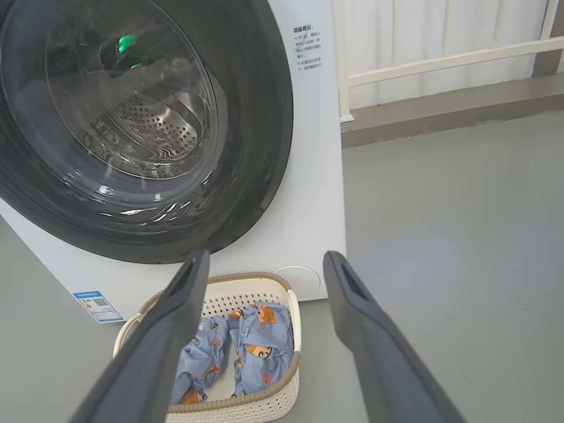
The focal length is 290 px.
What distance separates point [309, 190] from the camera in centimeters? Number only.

45.4

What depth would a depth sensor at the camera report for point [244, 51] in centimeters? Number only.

30.7

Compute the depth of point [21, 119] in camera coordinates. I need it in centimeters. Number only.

37.8

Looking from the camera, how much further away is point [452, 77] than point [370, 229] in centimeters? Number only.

51.2

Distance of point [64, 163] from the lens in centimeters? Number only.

42.5

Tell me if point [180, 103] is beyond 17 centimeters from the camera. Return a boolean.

True

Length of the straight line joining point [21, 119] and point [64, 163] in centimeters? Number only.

8.0

